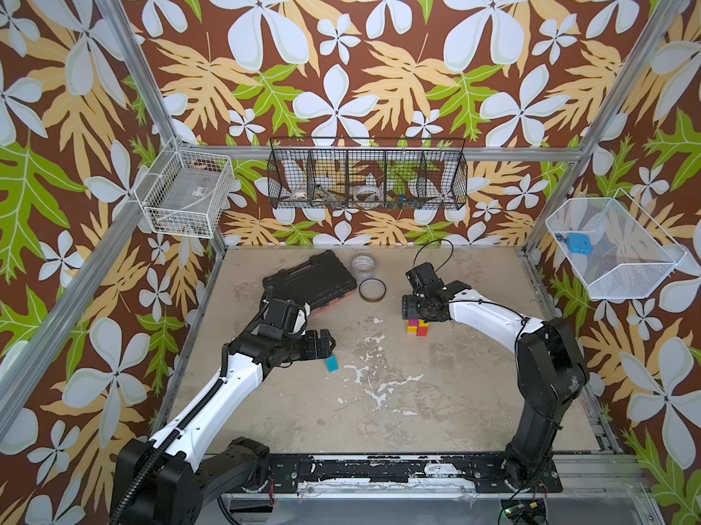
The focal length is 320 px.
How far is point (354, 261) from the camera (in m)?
1.144
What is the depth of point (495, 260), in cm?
121.7
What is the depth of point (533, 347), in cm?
49.0
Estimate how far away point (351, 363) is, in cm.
93.7
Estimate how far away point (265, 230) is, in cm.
120.5
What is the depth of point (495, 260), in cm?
121.3
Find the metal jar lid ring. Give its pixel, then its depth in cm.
(369, 287), 110.5 cm
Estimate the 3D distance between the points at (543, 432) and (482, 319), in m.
0.218
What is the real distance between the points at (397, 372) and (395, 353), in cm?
6.3
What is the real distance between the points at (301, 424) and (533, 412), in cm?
55.2
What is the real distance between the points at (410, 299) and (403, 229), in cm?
41.1
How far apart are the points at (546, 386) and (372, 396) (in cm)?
48.7
